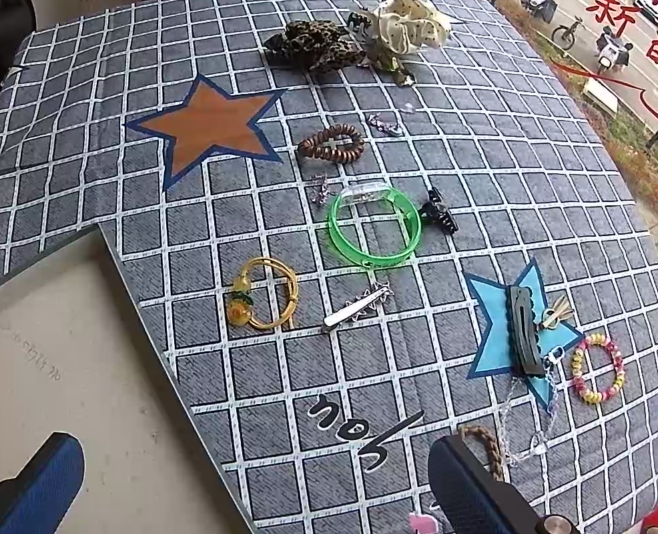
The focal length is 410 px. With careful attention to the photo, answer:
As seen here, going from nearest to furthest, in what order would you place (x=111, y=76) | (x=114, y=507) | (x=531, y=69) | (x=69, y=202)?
(x=114, y=507) → (x=69, y=202) → (x=111, y=76) → (x=531, y=69)

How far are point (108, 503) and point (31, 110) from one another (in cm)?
44.5

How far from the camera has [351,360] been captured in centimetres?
29.6

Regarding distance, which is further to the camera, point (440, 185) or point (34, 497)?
point (440, 185)

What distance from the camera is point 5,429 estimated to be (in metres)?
0.227

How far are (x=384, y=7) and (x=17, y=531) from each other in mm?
498

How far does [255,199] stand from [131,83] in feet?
0.744

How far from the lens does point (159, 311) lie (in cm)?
29.1

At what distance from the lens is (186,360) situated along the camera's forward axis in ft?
0.914

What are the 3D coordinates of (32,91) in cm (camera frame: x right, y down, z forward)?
(-35.8, -24.2, 38.9)

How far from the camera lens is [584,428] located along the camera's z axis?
0.972 feet

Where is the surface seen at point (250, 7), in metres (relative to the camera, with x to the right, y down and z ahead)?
(-0.090, -0.370, 0.489)

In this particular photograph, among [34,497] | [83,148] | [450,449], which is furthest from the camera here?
[83,148]

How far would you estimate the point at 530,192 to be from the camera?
0.397 meters

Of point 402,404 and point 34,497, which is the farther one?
point 402,404

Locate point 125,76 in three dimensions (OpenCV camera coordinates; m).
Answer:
(-0.225, -0.233, 0.403)

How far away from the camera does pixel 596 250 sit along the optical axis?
37.9cm

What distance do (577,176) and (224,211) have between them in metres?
0.405

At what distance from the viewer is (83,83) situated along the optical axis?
0.393 metres

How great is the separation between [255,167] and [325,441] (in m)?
0.237

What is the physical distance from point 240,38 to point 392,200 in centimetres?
28.9

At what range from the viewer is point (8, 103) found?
37.0cm

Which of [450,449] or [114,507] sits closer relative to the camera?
[450,449]
